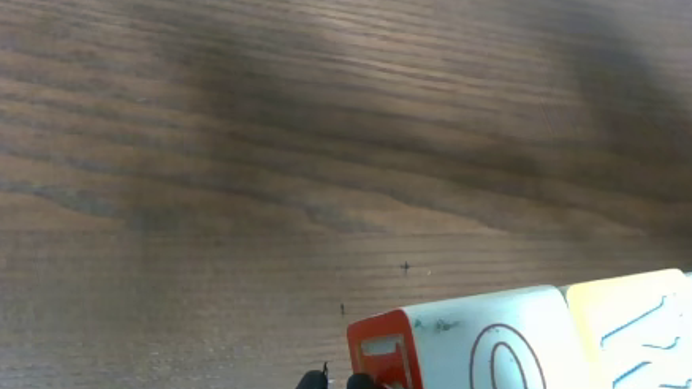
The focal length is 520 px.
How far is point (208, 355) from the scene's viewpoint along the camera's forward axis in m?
0.205

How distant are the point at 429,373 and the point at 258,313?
0.500 ft

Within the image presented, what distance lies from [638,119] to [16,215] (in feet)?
1.131

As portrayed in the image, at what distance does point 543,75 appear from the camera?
31.1 centimetres

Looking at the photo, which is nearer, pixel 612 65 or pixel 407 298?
pixel 407 298

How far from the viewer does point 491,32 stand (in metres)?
0.306

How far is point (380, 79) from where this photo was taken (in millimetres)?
271

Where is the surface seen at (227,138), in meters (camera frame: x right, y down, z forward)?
(-0.054, -0.025, 0.234)

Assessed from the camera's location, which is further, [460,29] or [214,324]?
[460,29]

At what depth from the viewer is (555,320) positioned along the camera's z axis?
0.084 metres

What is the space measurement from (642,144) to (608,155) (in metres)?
0.030

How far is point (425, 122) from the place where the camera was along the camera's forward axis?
0.272m

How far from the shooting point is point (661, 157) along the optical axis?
0.326 m

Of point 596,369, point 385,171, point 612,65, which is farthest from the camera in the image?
point 612,65

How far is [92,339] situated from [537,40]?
289 mm

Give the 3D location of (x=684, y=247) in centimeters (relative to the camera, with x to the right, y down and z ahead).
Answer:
(20.6, 3.2, 31.1)

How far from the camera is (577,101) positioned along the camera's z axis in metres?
0.314

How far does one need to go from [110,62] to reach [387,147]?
0.133 m

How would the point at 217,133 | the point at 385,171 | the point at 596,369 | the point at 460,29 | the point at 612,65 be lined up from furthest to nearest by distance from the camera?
the point at 612,65
the point at 460,29
the point at 385,171
the point at 217,133
the point at 596,369

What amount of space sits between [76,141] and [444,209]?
0.171 m

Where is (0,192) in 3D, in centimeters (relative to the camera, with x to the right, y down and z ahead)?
(-13.4, -0.1, 19.7)

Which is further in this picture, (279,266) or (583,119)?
(583,119)

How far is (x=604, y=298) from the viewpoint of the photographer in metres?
0.090
